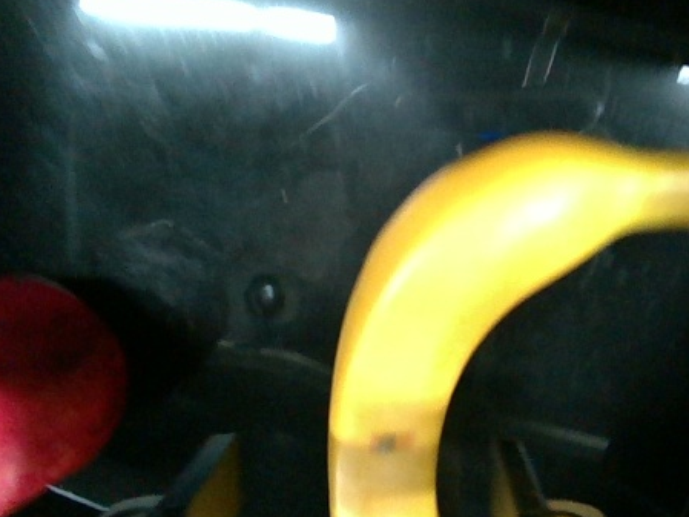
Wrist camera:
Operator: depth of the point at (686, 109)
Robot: 15.2cm
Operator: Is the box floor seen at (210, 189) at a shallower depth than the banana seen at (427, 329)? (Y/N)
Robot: N
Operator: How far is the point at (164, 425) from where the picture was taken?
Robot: 22.4cm
